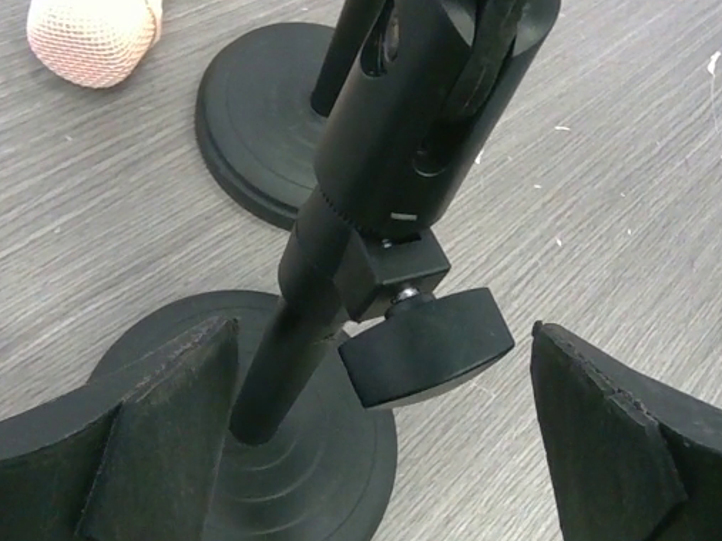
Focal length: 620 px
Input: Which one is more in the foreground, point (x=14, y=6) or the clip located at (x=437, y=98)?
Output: The clip located at (x=437, y=98)
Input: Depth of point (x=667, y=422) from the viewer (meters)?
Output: 0.08 m
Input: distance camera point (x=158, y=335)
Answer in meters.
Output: 0.23 m
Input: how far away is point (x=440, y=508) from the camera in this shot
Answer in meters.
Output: 0.25 m
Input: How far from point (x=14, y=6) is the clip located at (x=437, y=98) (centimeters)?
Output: 26 cm
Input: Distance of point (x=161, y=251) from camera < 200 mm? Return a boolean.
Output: False
